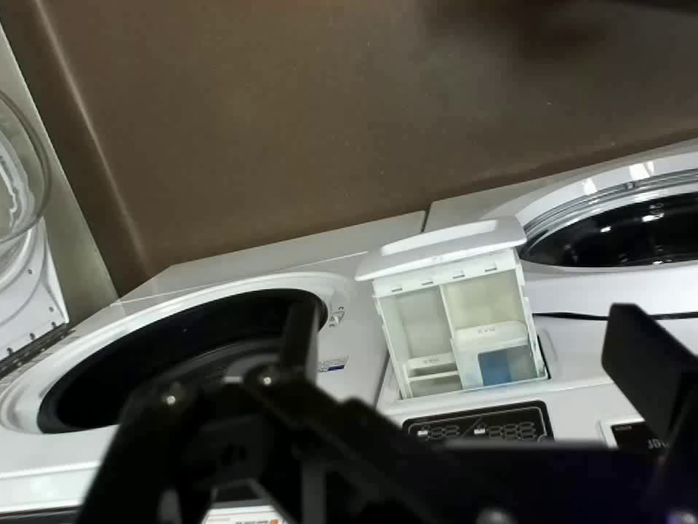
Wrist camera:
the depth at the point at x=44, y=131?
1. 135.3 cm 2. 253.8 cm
1.
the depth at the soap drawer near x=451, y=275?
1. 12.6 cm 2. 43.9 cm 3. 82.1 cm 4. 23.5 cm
2.
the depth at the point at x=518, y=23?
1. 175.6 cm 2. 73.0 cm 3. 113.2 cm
3.
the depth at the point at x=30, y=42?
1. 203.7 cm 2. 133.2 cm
2.
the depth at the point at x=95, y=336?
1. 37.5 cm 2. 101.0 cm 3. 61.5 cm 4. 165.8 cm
2.
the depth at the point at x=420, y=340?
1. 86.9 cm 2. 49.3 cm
2.
